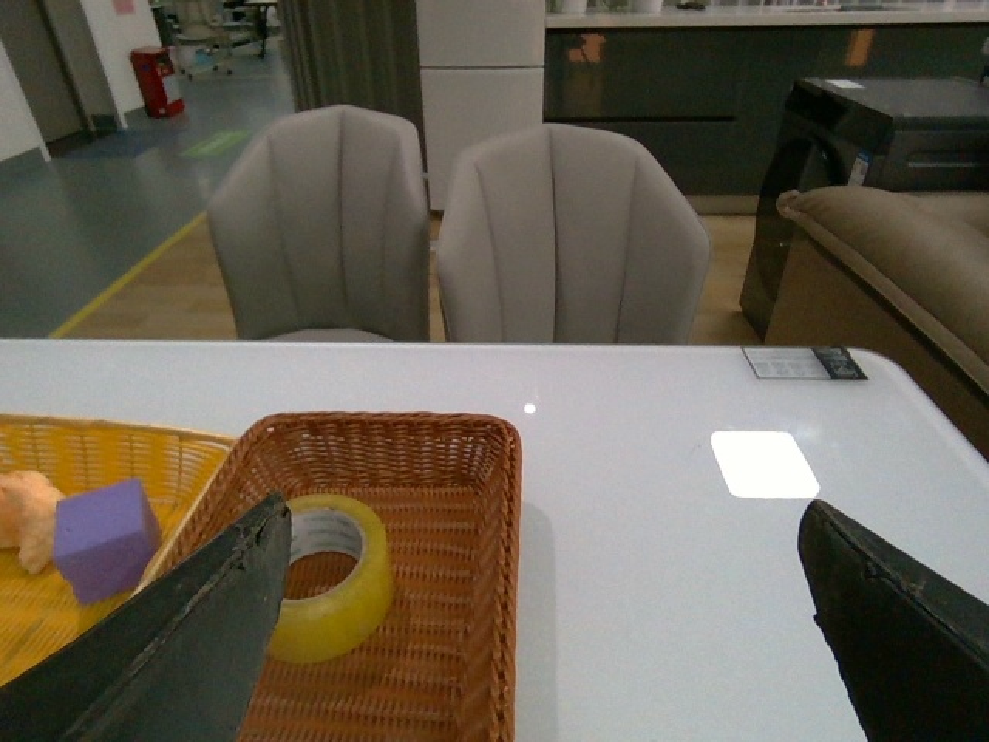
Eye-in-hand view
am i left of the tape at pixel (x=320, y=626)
no
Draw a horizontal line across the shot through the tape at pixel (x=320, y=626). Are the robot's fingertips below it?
No.
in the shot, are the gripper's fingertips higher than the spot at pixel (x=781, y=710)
Yes.
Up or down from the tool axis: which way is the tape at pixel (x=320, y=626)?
It's down.
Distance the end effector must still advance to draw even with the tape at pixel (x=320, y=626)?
Roughly 19 cm ahead of the tips.
